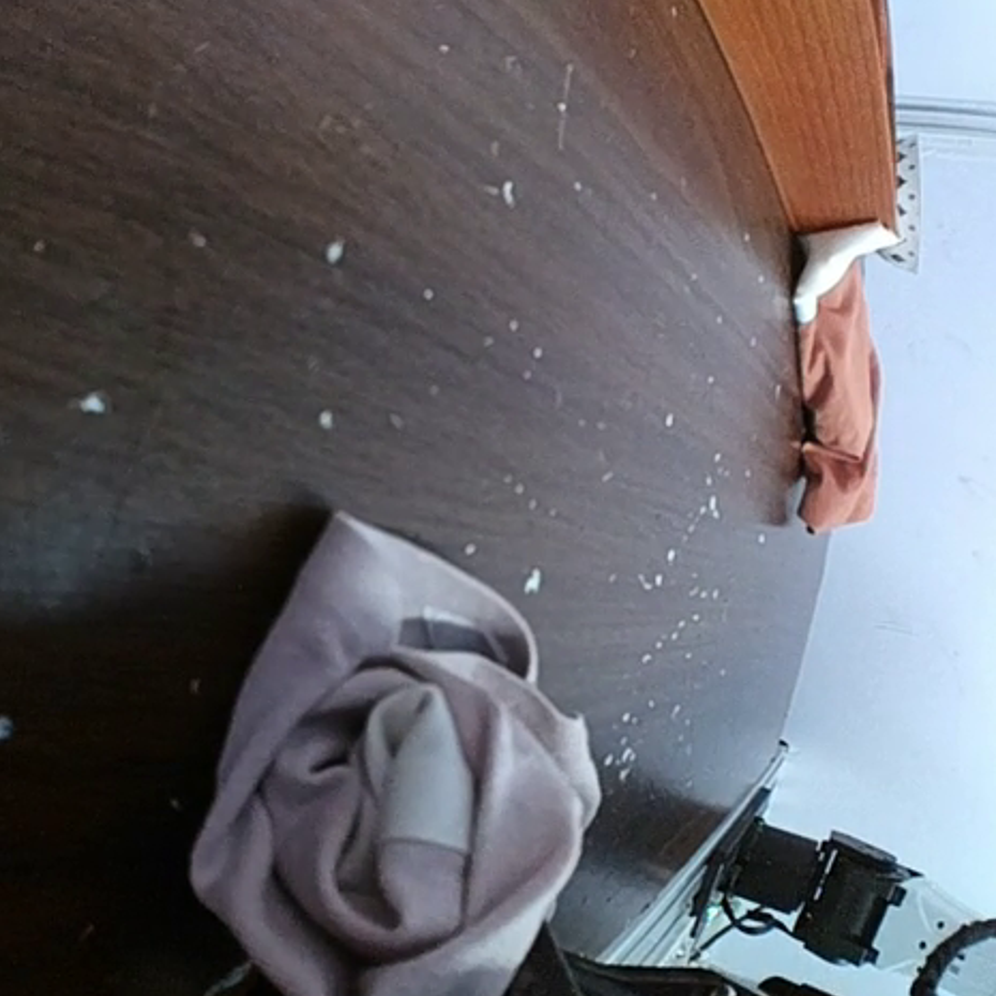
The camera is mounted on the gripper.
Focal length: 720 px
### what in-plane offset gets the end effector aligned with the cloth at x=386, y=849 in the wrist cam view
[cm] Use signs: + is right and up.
0, 3

